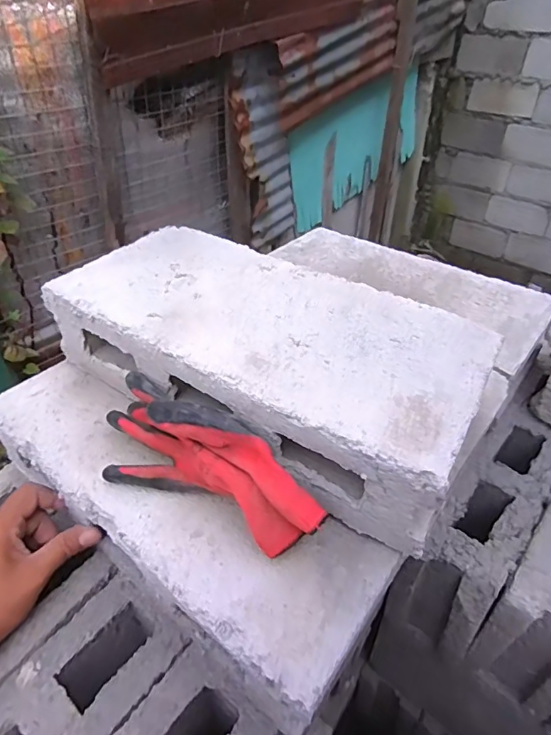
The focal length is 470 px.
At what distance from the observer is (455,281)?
2.183 ft

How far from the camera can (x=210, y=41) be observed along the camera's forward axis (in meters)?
1.527

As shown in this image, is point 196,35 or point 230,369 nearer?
point 230,369

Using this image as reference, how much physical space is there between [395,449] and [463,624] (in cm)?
29.4

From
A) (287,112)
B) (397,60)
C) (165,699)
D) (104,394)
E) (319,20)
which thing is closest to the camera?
(165,699)

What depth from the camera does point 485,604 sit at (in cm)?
45.9

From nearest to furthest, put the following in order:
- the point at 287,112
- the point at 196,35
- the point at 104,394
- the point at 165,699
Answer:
the point at 165,699, the point at 104,394, the point at 196,35, the point at 287,112

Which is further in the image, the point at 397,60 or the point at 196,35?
the point at 397,60

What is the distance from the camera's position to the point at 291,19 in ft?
5.530

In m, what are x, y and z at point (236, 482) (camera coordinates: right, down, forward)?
(-0.030, 0.087, 0.360)

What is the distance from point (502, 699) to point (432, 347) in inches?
17.29

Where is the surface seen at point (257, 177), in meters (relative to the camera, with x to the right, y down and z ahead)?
(-0.077, -0.813, 2.025)

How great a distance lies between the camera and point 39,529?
43.5cm

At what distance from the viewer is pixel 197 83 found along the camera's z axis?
5.455 feet

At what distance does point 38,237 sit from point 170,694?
1.529 m

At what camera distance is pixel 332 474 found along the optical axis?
382mm

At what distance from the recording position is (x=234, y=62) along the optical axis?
5.502ft

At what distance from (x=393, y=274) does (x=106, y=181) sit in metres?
1.275

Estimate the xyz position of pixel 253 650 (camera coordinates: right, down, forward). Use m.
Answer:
(-0.015, 0.187, 0.314)

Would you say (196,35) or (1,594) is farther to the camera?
(196,35)

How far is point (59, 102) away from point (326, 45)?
107.4 cm

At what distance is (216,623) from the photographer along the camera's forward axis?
0.329 m

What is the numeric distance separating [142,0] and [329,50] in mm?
863
